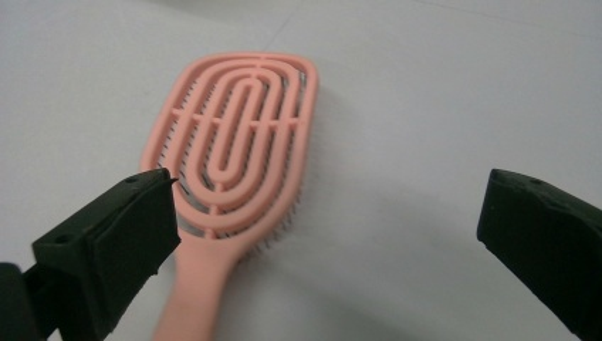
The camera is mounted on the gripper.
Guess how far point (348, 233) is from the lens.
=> 15 cm
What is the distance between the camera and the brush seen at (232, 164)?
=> 14 cm
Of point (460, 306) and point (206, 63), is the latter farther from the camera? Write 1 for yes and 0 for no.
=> 1
